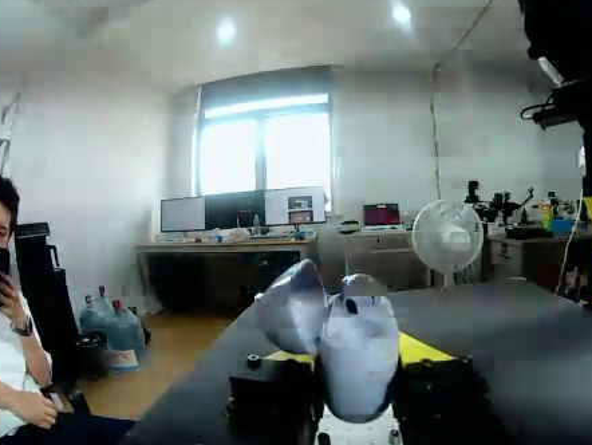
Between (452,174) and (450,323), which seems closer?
(450,323)

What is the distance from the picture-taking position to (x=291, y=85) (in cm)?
287.5

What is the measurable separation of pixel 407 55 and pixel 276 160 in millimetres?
1812

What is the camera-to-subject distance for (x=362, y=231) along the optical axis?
229.3 centimetres

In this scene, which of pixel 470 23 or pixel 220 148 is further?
pixel 220 148

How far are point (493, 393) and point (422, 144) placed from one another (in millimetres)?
2810

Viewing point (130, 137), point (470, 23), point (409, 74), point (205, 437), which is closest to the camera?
point (205, 437)

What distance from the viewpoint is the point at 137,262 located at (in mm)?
2470

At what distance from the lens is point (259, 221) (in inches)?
102.28

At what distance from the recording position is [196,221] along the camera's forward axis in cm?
269.8

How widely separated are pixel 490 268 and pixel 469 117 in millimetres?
1742

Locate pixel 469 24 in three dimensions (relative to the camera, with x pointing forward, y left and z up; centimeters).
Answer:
(173.9, -145.2, 185.8)

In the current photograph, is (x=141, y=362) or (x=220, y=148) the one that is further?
(x=220, y=148)

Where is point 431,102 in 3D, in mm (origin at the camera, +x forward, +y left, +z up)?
(2554, -1387, 1304)

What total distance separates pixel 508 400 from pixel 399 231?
7.230 feet

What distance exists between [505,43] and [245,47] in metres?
2.632

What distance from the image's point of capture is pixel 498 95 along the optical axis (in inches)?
88.37

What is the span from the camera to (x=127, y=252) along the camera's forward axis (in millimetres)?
2355

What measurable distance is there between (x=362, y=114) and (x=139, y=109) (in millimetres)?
2368

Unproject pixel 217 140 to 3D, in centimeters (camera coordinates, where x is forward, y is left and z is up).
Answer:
(314.4, 95.1, 95.0)

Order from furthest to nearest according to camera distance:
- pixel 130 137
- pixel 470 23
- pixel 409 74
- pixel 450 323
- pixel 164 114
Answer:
pixel 164 114 → pixel 409 74 → pixel 130 137 → pixel 470 23 → pixel 450 323

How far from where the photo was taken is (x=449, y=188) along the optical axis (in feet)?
8.225

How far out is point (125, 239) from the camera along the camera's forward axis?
2.336 meters
